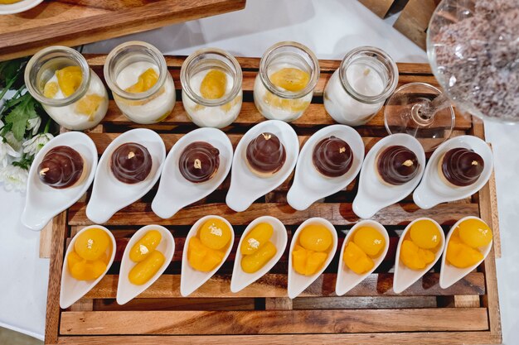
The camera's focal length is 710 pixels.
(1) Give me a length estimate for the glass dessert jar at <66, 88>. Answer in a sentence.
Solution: At full length, the glass dessert jar at <66, 88> measures close to 8.1 cm.
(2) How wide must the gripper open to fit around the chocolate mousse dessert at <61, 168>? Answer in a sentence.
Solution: The physical width of the chocolate mousse dessert at <61, 168> comes out to 4.1 cm.
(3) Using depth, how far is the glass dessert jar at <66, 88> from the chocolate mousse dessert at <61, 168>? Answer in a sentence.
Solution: The distance from the glass dessert jar at <66, 88> to the chocolate mousse dessert at <61, 168> is 7.0 cm.
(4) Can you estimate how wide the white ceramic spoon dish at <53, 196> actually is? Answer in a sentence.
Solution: The real width of the white ceramic spoon dish at <53, 196> is roughly 5.2 cm.
